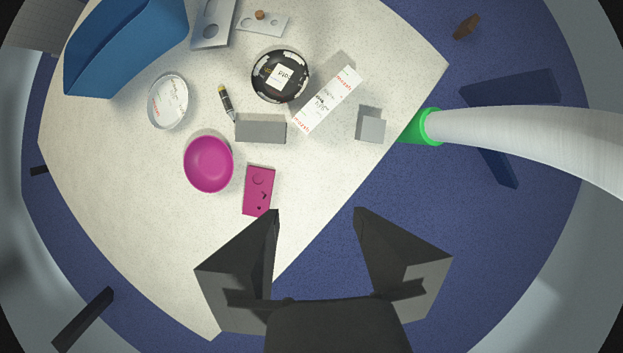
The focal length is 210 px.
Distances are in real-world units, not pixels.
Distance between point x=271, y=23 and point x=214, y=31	13.4 centimeters
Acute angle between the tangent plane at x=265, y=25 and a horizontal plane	0 deg
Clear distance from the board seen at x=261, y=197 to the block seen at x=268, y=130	4.9 centimeters
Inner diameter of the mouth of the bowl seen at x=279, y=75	11.3 centimeters
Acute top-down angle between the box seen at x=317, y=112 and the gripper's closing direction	45 deg
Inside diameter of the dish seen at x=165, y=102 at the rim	12.7 centimeters
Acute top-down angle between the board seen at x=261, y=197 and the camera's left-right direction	78 deg
